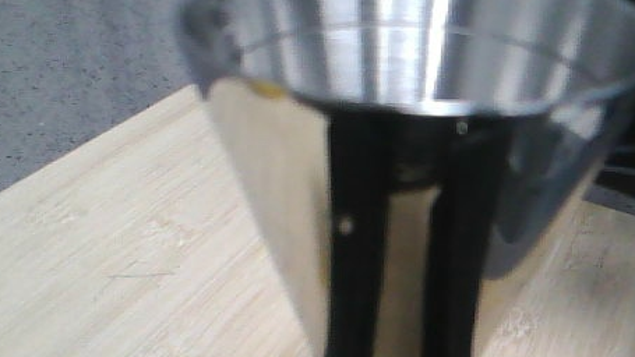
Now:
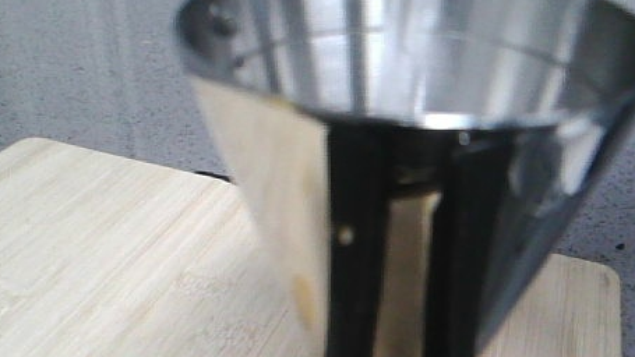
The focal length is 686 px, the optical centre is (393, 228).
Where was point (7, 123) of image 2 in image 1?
[173, 68]
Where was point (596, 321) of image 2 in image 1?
out of view
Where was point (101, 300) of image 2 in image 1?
hidden
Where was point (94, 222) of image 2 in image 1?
hidden
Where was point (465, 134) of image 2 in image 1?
moved
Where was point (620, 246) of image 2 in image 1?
out of view
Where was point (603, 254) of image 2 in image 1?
out of view
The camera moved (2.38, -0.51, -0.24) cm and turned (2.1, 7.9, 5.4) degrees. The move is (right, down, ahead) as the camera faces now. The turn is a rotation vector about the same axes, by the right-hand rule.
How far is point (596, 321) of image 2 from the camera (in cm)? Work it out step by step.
In image 1: out of view, so can't triangulate
Depth ≈ 25.1 cm
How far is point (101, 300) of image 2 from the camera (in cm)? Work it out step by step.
In image 1: hidden, so can't triangulate
Depth ≈ 23.9 cm
